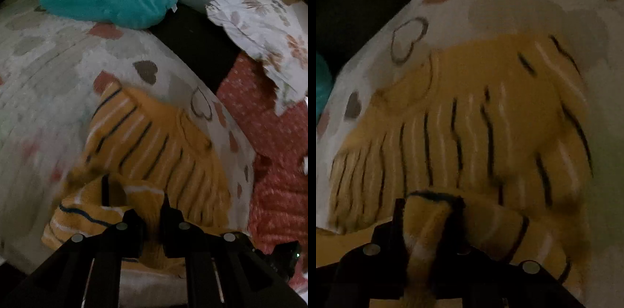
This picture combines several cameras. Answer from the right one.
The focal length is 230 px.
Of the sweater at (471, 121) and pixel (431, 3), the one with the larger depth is pixel (431, 3).
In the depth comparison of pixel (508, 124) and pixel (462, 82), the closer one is pixel (508, 124).
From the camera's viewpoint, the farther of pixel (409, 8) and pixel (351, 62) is pixel (351, 62).
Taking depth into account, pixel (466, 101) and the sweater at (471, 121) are 26 mm apart.
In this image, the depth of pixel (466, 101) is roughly 230 mm.
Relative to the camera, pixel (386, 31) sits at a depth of 445 mm.
